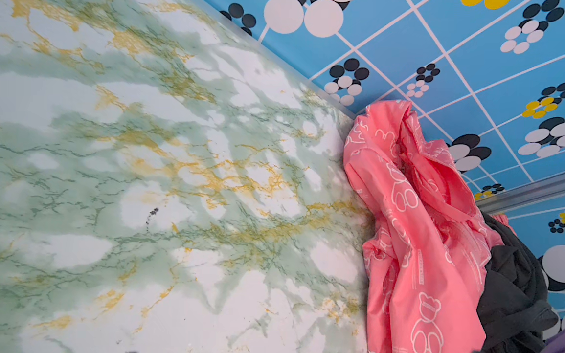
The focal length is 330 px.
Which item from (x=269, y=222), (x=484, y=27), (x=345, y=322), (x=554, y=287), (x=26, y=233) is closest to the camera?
(x=26, y=233)

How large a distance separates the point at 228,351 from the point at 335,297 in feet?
0.520

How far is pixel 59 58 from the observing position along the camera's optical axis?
28.5 cm

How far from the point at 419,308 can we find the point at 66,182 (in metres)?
0.386

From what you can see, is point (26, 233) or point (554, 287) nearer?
point (26, 233)

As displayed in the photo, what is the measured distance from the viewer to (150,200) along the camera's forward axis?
0.966ft

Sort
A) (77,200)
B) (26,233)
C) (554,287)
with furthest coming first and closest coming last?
(554,287), (77,200), (26,233)

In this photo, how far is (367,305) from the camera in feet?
1.363

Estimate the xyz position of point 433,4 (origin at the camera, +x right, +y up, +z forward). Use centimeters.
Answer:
(20.4, 21.7, 43.5)

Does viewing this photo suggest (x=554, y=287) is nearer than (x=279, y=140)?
No

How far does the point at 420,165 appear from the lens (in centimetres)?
49.3

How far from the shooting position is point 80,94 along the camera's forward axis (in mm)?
287

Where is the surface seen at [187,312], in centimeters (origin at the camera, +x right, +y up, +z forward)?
(-8.0, -10.8, 28.3)

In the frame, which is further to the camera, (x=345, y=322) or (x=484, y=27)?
(x=484, y=27)

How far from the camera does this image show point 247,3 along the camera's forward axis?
17.73 inches

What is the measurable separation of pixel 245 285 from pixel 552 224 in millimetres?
788

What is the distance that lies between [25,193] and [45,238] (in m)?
0.033

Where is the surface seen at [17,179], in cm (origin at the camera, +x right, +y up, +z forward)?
(-18.4, -0.2, 24.0)

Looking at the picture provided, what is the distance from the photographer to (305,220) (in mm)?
412

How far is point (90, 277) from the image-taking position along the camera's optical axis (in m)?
0.248

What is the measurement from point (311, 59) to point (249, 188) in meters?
0.253

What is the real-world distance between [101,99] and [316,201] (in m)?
0.266

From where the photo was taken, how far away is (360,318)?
416 millimetres
